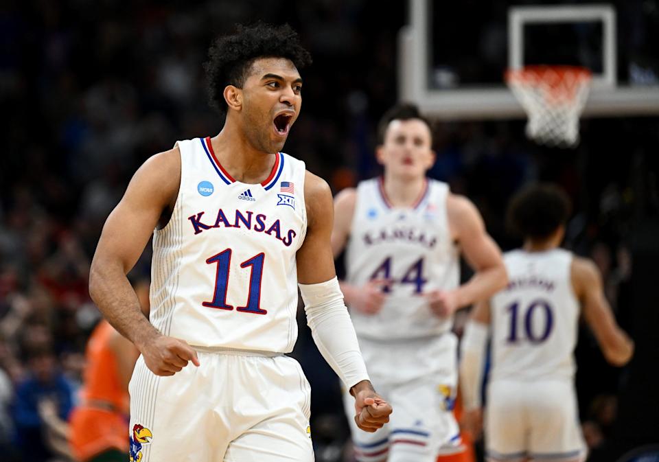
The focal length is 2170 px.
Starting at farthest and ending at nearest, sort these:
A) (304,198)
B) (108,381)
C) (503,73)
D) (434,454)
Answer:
1. (503,73)
2. (108,381)
3. (434,454)
4. (304,198)

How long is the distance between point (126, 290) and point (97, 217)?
21.1m

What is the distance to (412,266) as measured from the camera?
14102 mm

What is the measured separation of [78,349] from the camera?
24500mm

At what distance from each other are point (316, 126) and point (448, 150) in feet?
10.8

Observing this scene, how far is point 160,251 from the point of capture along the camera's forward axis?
9000 mm

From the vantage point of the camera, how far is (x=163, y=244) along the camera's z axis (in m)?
8.99

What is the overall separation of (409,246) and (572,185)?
429 inches

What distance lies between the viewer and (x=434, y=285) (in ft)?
46.4

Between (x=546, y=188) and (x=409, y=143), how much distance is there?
227 cm

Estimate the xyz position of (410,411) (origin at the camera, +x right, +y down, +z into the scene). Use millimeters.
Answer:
(503, 1126, 13523)

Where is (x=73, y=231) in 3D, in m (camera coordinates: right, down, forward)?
(-3.41, 0.00, 28.89)

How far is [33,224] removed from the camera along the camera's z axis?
2856cm

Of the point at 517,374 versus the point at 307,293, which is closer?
the point at 307,293

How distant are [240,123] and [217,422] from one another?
1.39m

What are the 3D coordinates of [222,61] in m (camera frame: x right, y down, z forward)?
(-0.46, -0.73, 9.38)

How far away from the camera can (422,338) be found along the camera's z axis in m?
14.0

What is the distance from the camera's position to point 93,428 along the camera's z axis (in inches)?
631

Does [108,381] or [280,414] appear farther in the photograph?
[108,381]

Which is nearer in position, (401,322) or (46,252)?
(401,322)

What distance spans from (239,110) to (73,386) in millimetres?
13485

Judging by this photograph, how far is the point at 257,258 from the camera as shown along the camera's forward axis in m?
8.87

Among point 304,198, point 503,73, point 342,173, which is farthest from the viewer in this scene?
point 342,173
